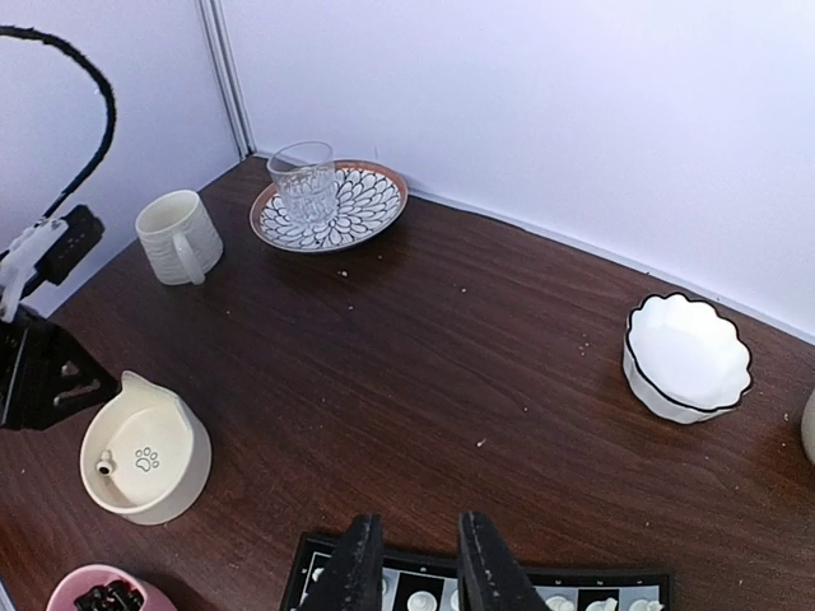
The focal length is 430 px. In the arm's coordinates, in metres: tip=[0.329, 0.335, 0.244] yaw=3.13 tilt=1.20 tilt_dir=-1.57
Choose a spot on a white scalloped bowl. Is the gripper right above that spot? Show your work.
White scalloped bowl: at (685, 359)
Where the gripper would land: (438, 607)
Error right in the picture ≈ 0.260 m
Error up in the picture ≈ 0.196 m
Picture right, in the arm's axes = (cos(yaw), sin(yaw)) = (cos(3.13), sin(3.13)) = (-1.000, 0.012)
Picture up, in the arm's axes = (-sin(yaw), cos(yaw)) = (-0.012, -1.000)
Move = error right × picture right + error up × picture up = 0.260 × (-1.000, 0.012) + 0.196 × (-0.012, -1.000) = (-0.262, -0.193) m
Target = tip + move = (0.329, 0.335) + (-0.262, -0.193) = (0.067, 0.142) m
Length of the move = √((-0.262)² + (-0.193)²) = 0.325 m
Lined up (within 0.02 m)? 0.325 ≥ 0.02, so no
